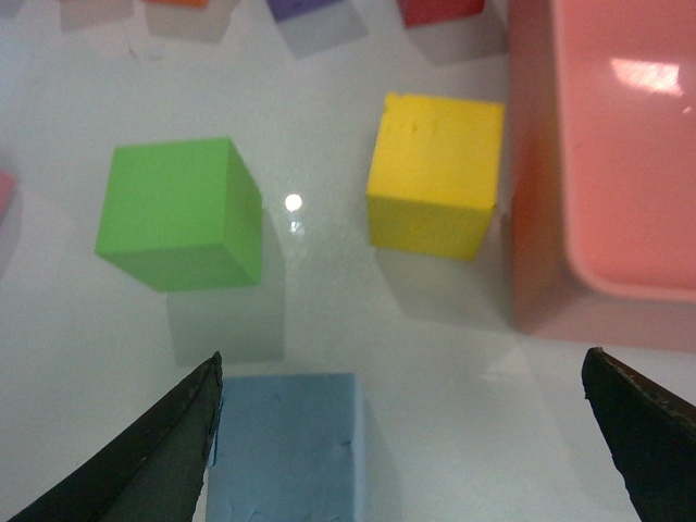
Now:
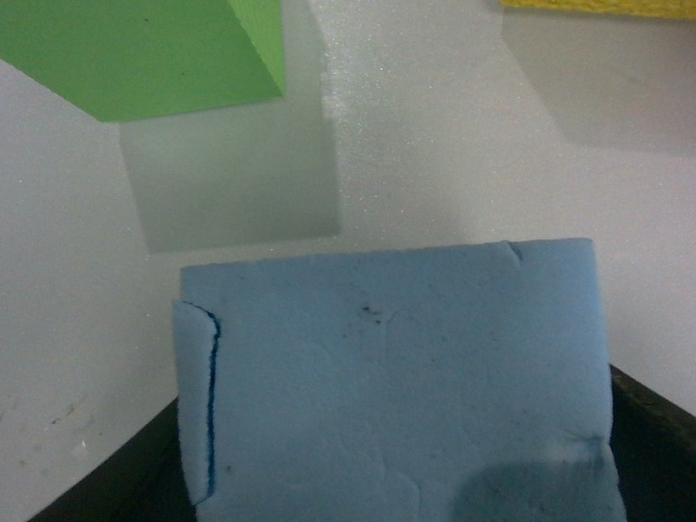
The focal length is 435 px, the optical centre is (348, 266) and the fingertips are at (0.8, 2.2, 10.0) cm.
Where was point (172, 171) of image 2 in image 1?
[194, 320]
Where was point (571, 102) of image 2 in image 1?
[407, 295]
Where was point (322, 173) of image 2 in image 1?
[277, 325]
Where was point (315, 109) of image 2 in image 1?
[276, 292]
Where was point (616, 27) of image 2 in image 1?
[429, 260]
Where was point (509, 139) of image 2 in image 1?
[374, 313]
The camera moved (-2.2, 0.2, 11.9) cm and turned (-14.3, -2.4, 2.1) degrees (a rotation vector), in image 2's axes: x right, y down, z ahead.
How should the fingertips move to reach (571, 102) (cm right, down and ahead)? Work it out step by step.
Match in image 1: (407, 295)
Lens distortion: small
Without the rotation = (407, 295) rotated by (14.3, 2.4, -2.1) degrees = (426, 183)
Shift in x = 426 - 571 = -145 px
Pixels from centre = 426 - 348 = 78 px
Depth = (focal length * move right - pixels from centre * move ahead) / shift = (435 * (-2.2) - 78 * 11.9) / (-145) = (-957 - 928.2) / (-145) = -1885.2 / (-145) = 13.0 cm
Right of the camera = (x - centre x) * depth / focal length = (571 - 348) * 13.0 / 435 = 6.7 cm
Down from the camera = (y - centre y) * depth / focal length = (102 - 266) * 13.0 / 435 = -4.9 cm
Offset = (right, down, depth) - fingertips = (6.7, -4.9, 13.0) - (0.8, 2.2, 10.0) = (5.9, -7.1, 3.0) cm
Between the fingers? no
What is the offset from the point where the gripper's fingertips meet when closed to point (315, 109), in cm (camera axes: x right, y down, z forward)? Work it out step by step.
Match in image 1: (276, 292)
Lens distortion: small
Without the rotation = (276, 292) rotated by (14.3, 2.4, -2.1) degrees = (293, 185)
Shift in y = 185 - 109 = 76 px
Pixels from centre = 185 - 266 = -81 px
Depth = (focal length * move down - pixels from centre * move ahead) / shift = (435 * 0.2 - (-81) * 11.9) / 76 = (87 - (-963.9)) / 76 = 1050.9 / 76 = 13.8 cm
Right of the camera = (x - centre x) * depth / focal length = (315 - 348) * 13.8 / 435 = -1.0 cm
Down from the camera = (y - centre y) * depth / focal length = (109 - 266) * 13.8 / 435 = -5.0 cm
Offset = (right, down, depth) - fingertips = (-1.0, -5.0, 13.8) - (0.8, 2.2, 10.0) = (-1.8, -7.2, 3.8) cm
Between the fingers? no
